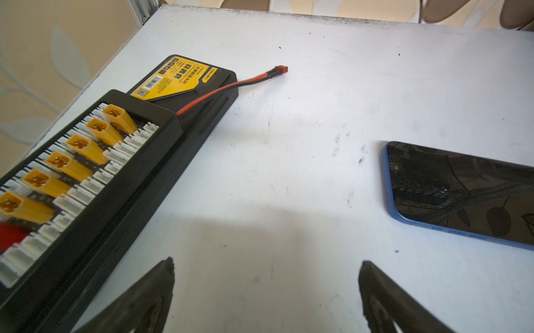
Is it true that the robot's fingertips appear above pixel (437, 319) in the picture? Yes.
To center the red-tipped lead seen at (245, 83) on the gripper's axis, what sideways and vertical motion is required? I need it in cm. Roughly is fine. The gripper should go 2cm left and 7cm up.
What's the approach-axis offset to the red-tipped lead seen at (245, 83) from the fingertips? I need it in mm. Around 146mm to go.
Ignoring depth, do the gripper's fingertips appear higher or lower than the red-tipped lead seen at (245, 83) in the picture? The gripper's fingertips are lower in the picture.
